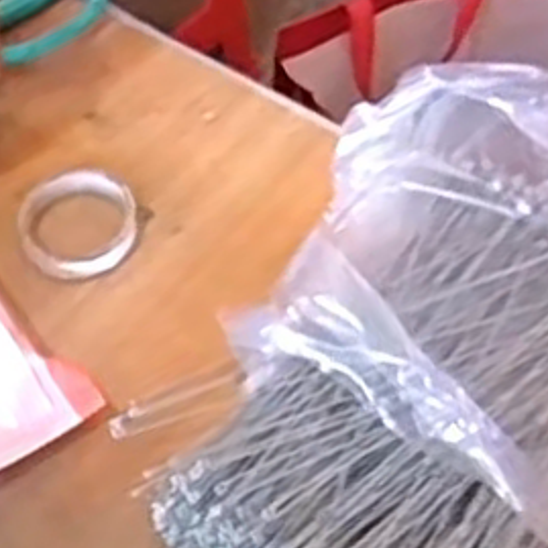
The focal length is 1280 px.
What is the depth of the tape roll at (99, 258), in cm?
49.9
